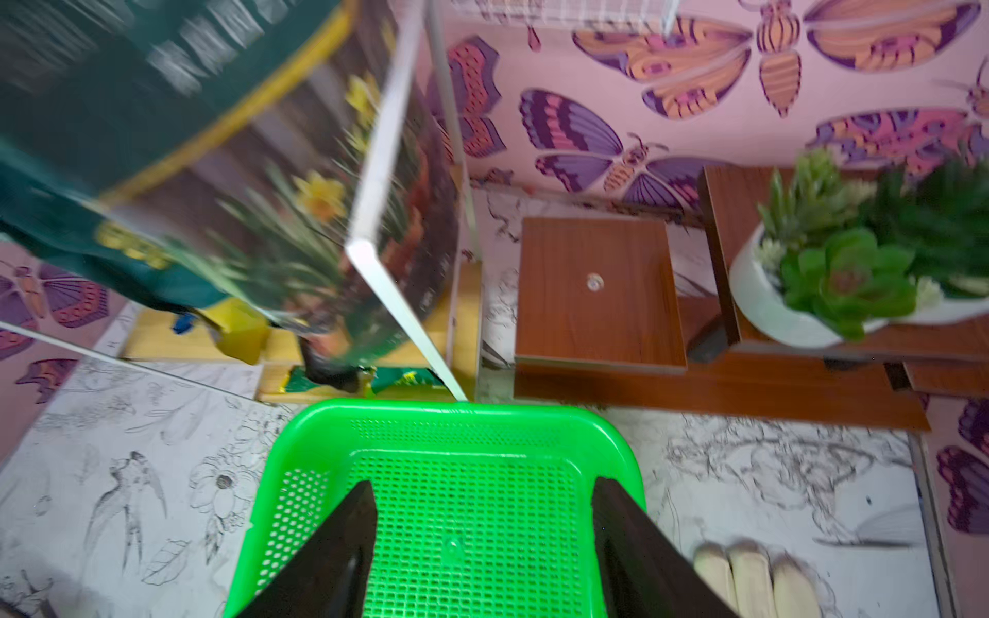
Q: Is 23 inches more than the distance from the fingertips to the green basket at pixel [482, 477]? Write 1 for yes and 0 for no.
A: 1
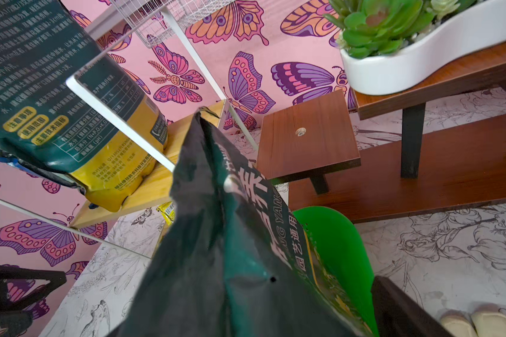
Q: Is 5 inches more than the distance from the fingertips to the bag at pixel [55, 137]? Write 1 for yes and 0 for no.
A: 0
